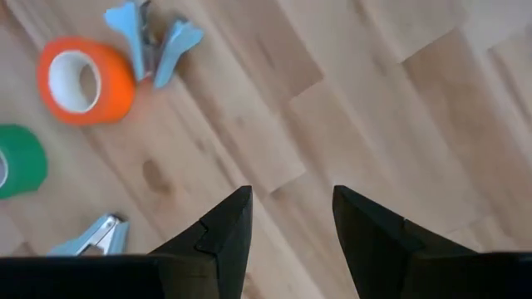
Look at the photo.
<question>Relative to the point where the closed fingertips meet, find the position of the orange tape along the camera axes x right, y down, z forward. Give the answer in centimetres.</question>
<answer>(-15.3, -8.7, 7.8)</answer>
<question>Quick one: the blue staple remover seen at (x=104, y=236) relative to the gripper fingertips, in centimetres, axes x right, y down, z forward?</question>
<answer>(-15.3, 5.5, 11.6)</answer>
